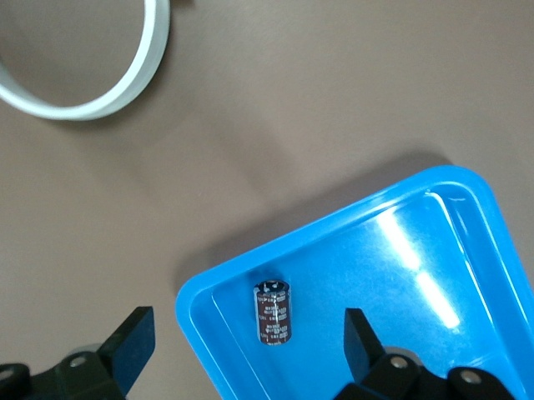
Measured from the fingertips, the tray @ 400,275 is 16.3 centimeters away.
